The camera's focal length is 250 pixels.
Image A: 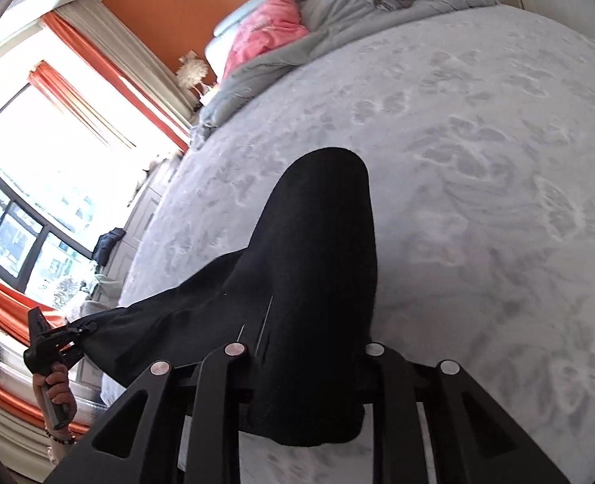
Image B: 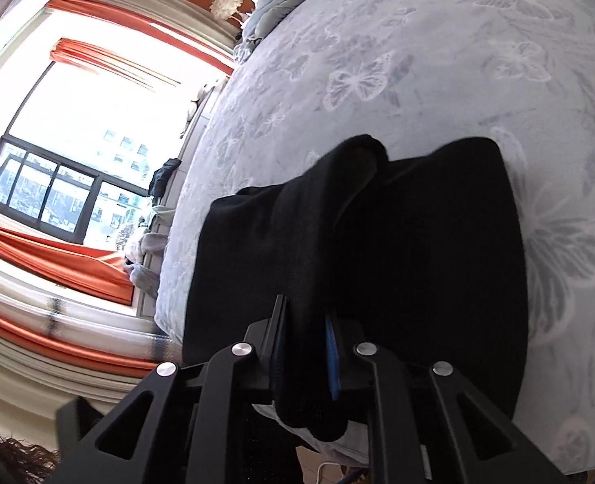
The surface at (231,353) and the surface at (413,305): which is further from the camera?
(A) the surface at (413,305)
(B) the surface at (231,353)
(A)

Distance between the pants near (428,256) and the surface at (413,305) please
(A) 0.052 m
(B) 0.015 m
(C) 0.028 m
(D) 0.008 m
(C)

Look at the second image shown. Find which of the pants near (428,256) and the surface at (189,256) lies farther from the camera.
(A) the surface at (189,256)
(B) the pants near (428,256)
(A)

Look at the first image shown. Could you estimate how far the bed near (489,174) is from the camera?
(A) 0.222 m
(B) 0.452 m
(A)

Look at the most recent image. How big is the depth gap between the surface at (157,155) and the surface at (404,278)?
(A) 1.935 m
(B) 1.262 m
(A)

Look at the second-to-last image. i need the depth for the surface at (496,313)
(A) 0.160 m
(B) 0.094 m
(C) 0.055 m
(A)

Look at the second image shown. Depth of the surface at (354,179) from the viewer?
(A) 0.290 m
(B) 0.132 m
(B)

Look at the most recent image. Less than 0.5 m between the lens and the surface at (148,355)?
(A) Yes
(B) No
(B)

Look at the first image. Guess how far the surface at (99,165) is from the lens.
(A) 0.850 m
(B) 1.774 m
(B)

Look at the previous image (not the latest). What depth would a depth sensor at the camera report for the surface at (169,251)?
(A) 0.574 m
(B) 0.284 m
(A)

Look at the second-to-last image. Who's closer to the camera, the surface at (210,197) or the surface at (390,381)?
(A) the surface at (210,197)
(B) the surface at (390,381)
(B)

